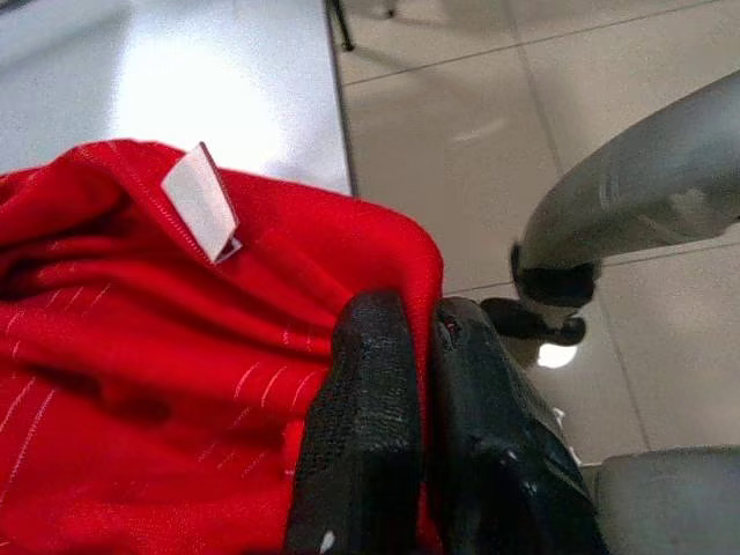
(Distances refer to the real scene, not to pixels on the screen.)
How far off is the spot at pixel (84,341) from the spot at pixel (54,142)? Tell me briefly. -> Looks like 141 mm.
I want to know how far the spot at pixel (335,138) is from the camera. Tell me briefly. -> Maybe 184 mm.
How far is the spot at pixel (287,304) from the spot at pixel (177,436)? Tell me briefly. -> About 44 mm.
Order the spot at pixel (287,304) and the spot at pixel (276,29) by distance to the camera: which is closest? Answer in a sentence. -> The spot at pixel (287,304) is closer to the camera.
